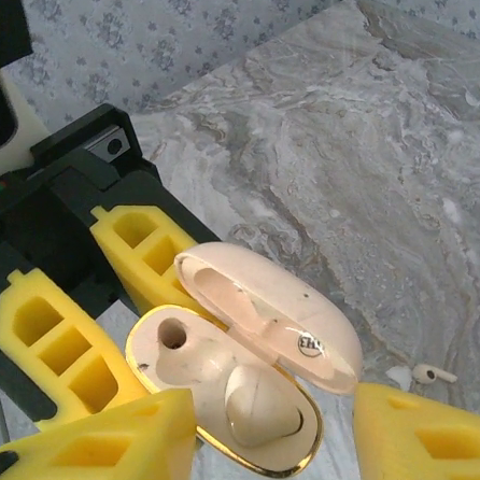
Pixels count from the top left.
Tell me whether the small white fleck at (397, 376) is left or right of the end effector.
right
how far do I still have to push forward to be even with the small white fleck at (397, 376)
7.3 in
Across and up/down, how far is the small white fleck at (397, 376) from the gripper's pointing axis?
4.0 in right, 6.3 in down
